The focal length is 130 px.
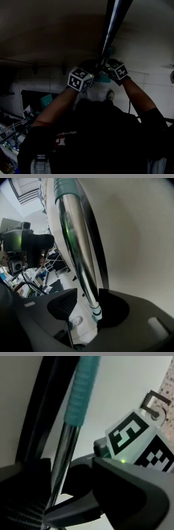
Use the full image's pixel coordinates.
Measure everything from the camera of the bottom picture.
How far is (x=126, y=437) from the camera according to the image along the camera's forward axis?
0.510 feet

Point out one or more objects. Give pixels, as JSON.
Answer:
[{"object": "metal pole", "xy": [63, 458]}]

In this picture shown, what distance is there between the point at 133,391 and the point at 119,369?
0.494 feet

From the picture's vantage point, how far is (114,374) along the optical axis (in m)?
0.200

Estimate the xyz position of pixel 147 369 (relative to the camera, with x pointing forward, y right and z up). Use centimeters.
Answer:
(33.4, 19.8, 21.3)

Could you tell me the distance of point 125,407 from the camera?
0.366m

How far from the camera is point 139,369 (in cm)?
28.1

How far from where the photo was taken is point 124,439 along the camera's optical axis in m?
0.156

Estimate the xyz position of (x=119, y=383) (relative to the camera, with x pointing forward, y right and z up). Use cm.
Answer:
(23.9, 7.1, 11.8)

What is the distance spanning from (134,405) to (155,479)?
1.367 feet

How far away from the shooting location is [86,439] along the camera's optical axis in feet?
0.953

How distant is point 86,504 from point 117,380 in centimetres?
21.4

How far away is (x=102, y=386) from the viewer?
0.197m

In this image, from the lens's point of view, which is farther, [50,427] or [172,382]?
[172,382]

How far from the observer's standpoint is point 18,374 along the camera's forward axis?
0.087 m

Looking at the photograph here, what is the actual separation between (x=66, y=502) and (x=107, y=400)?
0.190 meters

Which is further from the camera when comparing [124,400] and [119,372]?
[124,400]

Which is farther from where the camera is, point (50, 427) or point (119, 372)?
point (119, 372)
